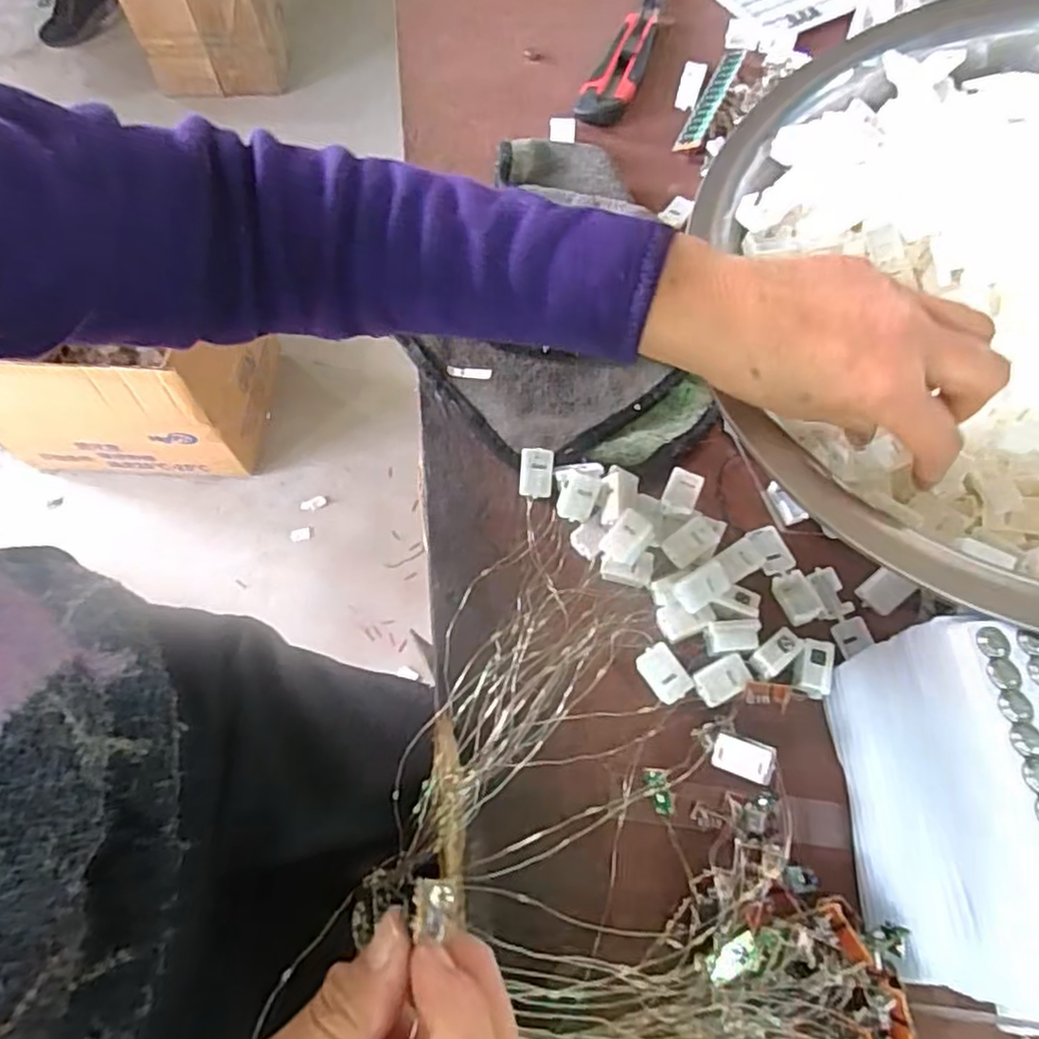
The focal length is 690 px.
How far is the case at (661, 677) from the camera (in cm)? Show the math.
Edges: (645, 649), (682, 699)
Physical size ≈ 3.1 cm
Apparent size = √((682 - 645)² + (699 - 649)²) = 62 px
Distance = focal length · physical size / apparent size = 690 · 3.1 / 62 = 34.5 cm
